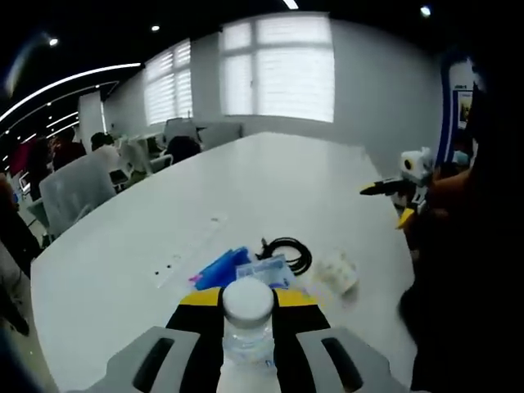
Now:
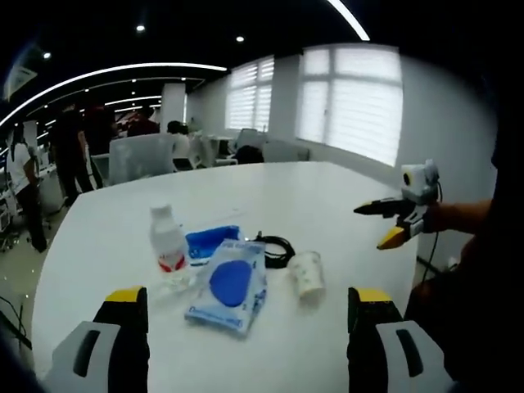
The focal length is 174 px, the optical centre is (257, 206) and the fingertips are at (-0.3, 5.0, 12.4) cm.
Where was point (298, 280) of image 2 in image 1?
[336, 279]
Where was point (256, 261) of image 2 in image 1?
[285, 277]
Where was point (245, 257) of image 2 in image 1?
[272, 278]
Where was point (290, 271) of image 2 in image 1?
[318, 271]
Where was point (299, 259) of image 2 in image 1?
[328, 259]
